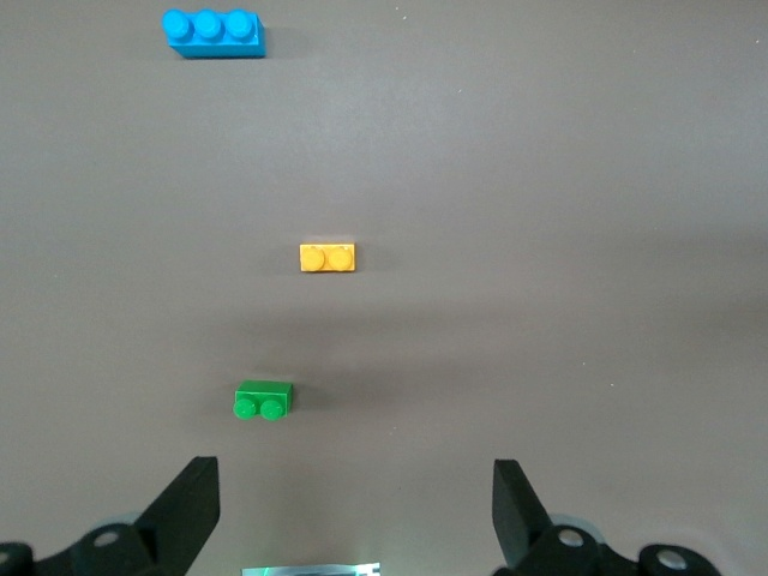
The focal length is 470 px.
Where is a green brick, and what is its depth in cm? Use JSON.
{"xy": [257, 396], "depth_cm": 56.6}
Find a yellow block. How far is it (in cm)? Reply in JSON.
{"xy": [316, 257], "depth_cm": 52.9}
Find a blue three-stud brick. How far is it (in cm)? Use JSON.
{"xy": [207, 33], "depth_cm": 47.8}
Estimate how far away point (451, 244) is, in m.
0.582
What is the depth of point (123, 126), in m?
0.535
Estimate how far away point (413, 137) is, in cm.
55.5
